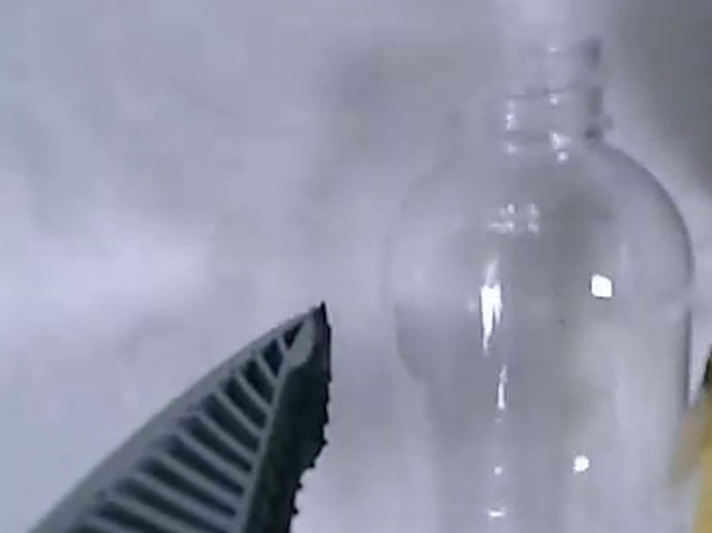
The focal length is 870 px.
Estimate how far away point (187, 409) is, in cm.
10.7
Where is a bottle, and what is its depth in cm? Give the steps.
Position in the image: (538, 272)
Edge pixels: (402, 354), (687, 354)
Apparent size = 687 - 402 = 285 px
True size ≈ 4.5 cm
Depth = focal length · true size / apparent size = 870 · 4.5 / 285 = 13.7 cm
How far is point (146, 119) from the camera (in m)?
0.130
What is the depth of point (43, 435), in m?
0.148
